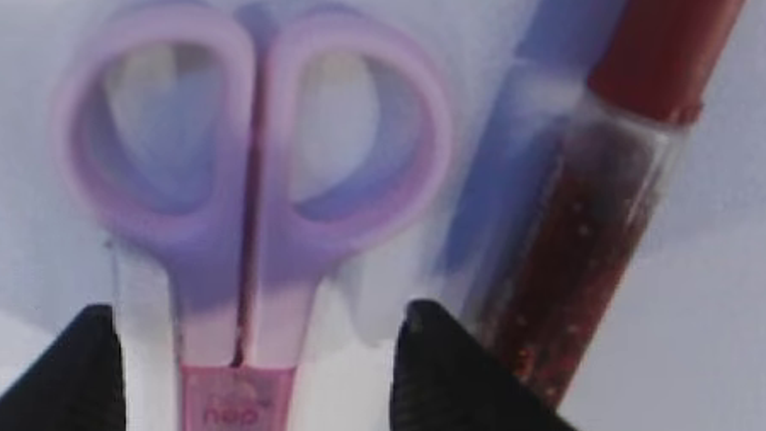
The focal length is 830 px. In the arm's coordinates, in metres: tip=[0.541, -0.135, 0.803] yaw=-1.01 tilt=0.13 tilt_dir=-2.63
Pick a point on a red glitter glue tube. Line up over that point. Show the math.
Red glitter glue tube: at (644, 135)
Where the gripper would land: (255, 325)
Gap right in the picture ≈ 0.049 m
Gap up in the picture ≈ 0.032 m
Picture right, in the arm's axes = (cos(yaw), sin(yaw)) = (cos(-1.01), sin(-1.01)) = (0.532, -0.847)
Picture up, in the arm's axes = (-sin(yaw), cos(yaw)) = (0.847, 0.532)
Move = gap right · picture right + gap up · picture up = 0.049 · (0.532, -0.847) + 0.032 · (0.847, 0.532) = (0.053, -0.024) m
New position = tip + move = (0.541, -0.135) + (0.053, -0.024) = (0.594, -0.159) m
Distance to move = √(0.053² + (-0.024)²) = 0.058 m
Lined up before the move (within 0.02 m)? 0.058 ≥ 0.02, so no
